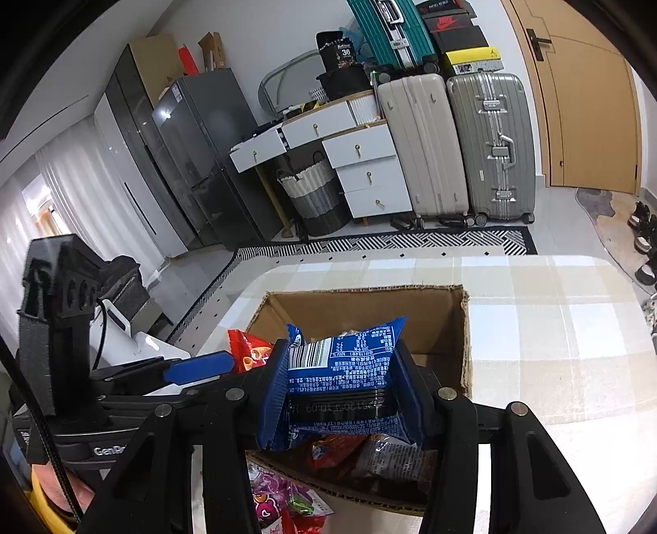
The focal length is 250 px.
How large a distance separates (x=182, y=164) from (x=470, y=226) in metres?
2.094

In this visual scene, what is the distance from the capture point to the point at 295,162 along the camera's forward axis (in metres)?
1.524

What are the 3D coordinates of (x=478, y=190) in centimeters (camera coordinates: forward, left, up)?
(98.2, -65.1, 44.0)

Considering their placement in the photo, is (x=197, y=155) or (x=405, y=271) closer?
(x=405, y=271)

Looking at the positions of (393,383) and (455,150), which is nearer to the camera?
(393,383)

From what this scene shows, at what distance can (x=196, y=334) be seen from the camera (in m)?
1.348

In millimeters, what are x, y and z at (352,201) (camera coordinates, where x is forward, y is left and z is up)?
(1361, -72, 466)

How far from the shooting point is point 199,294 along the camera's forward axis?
1760 mm

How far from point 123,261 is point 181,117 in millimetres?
1107

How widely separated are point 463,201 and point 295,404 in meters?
1.232

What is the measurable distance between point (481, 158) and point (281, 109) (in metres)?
1.382

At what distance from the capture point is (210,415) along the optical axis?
61 millimetres

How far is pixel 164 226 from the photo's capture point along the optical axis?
92.33 inches

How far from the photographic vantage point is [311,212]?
1.509m

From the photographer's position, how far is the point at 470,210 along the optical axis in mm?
1105

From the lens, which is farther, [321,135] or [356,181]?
[356,181]

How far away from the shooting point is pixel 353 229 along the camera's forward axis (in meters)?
1.520
